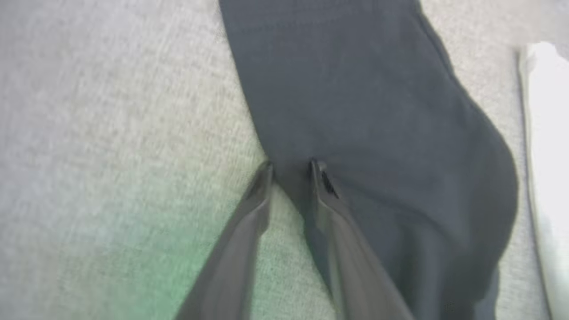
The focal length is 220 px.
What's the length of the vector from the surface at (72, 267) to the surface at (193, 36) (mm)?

122 millimetres

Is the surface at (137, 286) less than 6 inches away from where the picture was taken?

yes

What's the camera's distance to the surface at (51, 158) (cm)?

9.5 centimetres

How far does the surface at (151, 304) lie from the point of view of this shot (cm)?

9.7 centimetres

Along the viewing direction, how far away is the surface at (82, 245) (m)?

0.096 metres

